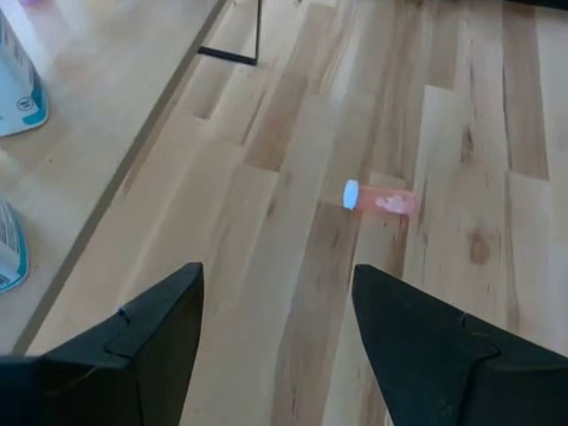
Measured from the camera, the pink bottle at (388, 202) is 38.3 cm away.
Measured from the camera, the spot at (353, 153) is 41.0 cm away.
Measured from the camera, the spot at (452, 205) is 38.9 cm away.
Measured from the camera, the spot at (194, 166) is 38.6 cm away.
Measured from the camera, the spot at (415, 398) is 7.8 cm away.
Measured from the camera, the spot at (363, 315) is 10.0 cm away.
